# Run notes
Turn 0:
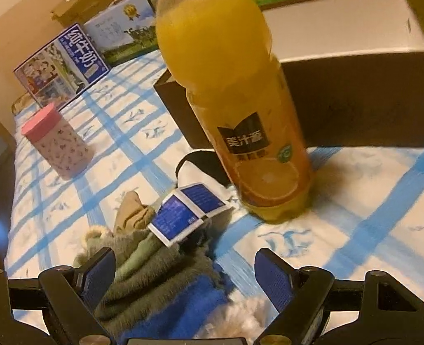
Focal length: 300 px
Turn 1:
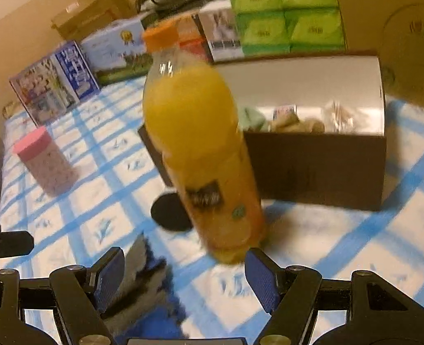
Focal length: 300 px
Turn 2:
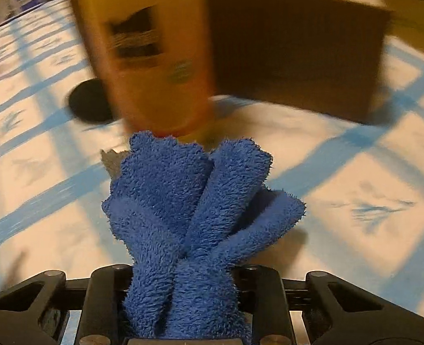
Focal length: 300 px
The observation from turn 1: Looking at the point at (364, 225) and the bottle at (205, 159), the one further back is the point at (364, 225).
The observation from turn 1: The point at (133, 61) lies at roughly 99.2 centimeters from the camera.
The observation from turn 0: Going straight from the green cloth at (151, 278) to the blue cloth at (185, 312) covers 4.8 centimeters.
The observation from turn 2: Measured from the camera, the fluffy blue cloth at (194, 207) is 12.3 centimeters away.
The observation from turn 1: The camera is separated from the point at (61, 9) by 145.1 centimeters.
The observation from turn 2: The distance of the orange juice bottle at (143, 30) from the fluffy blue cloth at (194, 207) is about 12.2 centimeters.
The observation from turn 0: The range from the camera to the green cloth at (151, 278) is 26.7 centimeters.
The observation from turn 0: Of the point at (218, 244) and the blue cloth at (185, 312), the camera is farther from the point at (218, 244).
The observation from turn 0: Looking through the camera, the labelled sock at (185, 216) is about 31.1 centimeters away.
